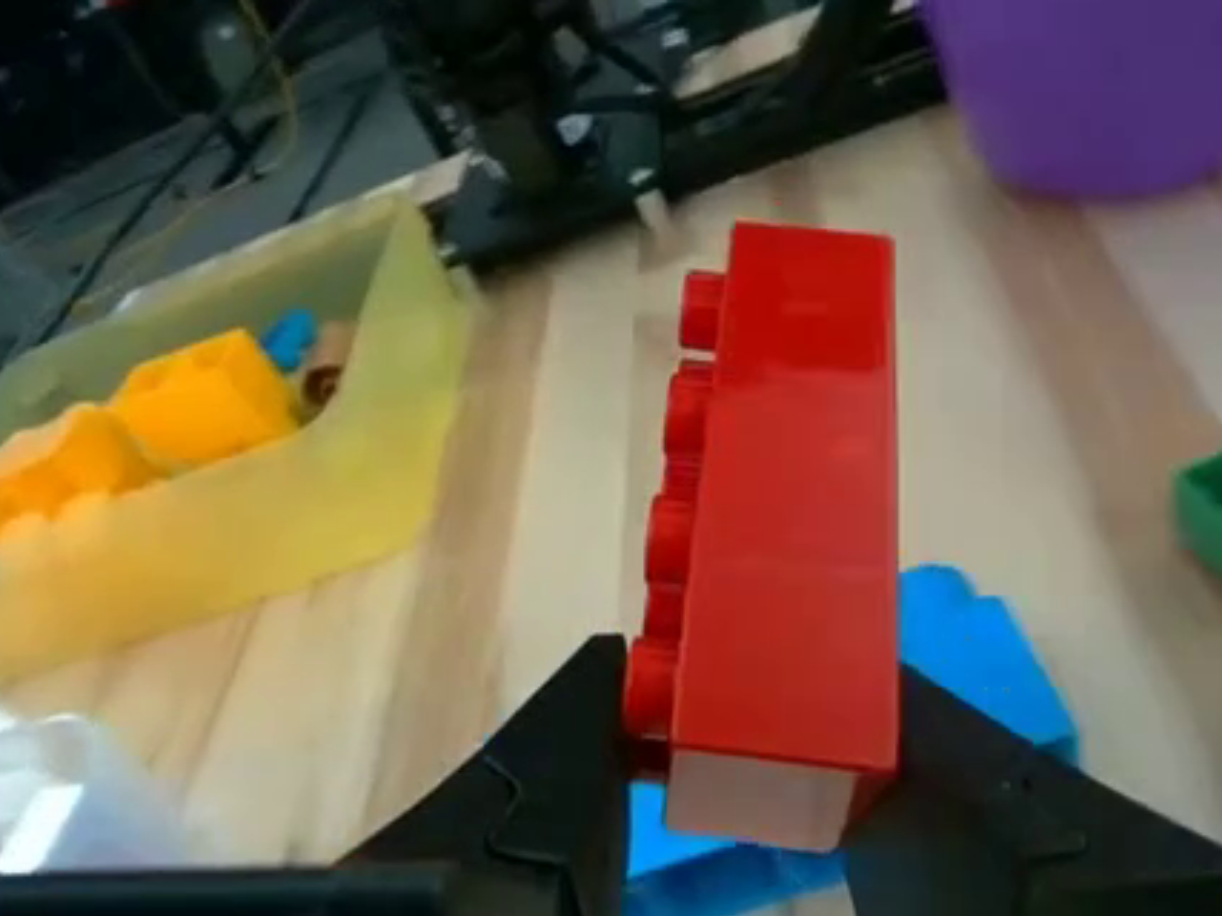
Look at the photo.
1. What does the red brick measure across (cm)? Just the number.
2.4
2. Give an estimate of the overall length of the red brick. (in cm) Just the number.
6.9
3. Say the depth of the red brick. (in cm) Just the number.
9.0
